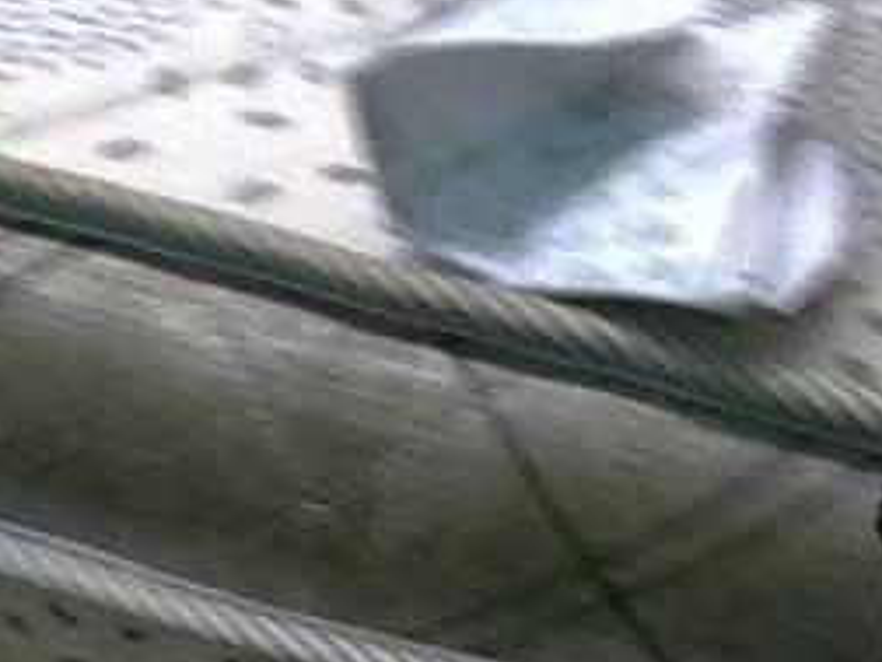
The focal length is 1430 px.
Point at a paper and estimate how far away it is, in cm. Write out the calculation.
Location: (610, 138)
Edges: (371, 160), (794, 106)
Span in pixels = √((794 − 371)² + (160 − 106)²) = 426 px
Physical span ≈ 7.7 cm
Distance from the camera = focal length × physical span / span in pixels = 1430 × 7.7 / 426 = 25.8 cm
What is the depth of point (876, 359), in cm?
24.5
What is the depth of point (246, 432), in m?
0.258
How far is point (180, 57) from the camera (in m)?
0.292
